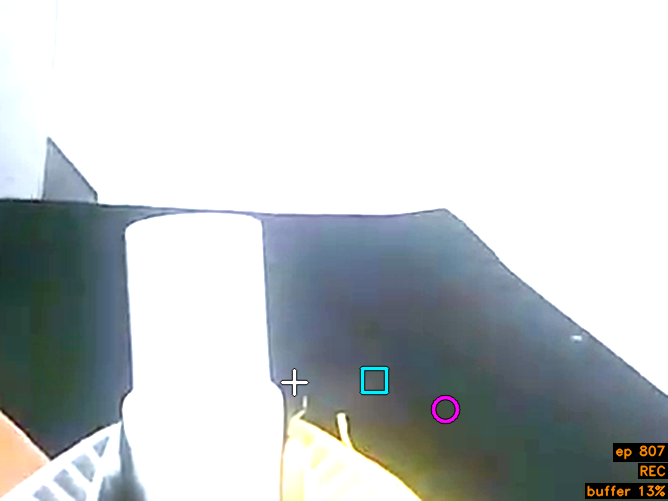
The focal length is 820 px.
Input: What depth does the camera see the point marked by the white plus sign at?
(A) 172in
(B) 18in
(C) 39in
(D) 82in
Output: B
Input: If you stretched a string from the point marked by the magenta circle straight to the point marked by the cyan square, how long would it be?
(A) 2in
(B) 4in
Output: A
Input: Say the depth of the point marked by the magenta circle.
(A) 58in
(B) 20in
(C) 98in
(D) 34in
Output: B
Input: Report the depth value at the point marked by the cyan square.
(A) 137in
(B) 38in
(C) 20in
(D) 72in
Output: C
